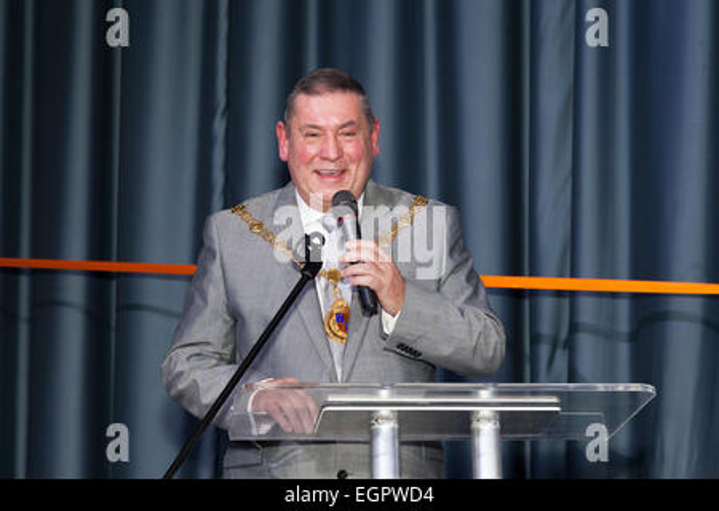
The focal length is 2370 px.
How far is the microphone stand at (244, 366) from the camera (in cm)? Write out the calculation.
Opposite edges: (318, 234), (172, 478)
True size ≈ 40.3 cm
Apparent size = sqrt((318 - 172)^2 + (478 - 234)^2) = 284 px
Distance = focal length * true size / apparent size = 2370 * 40.3 / 284 = 336.3 cm
